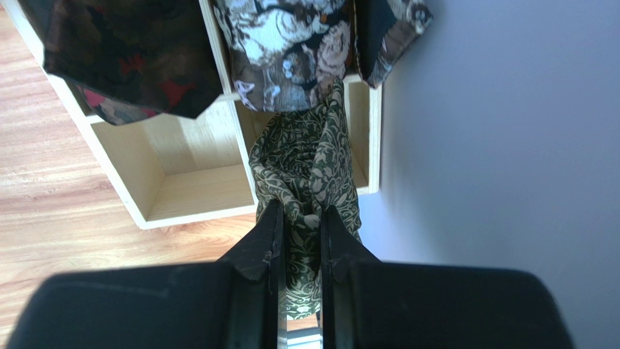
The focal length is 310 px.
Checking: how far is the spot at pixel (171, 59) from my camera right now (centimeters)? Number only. 13.7
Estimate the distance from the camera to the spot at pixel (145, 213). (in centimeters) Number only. 21.2
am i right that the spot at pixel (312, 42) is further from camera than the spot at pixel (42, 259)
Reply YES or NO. NO
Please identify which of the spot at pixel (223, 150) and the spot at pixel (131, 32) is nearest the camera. spot at pixel (131, 32)
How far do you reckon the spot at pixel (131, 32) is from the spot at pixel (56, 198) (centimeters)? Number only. 18.6
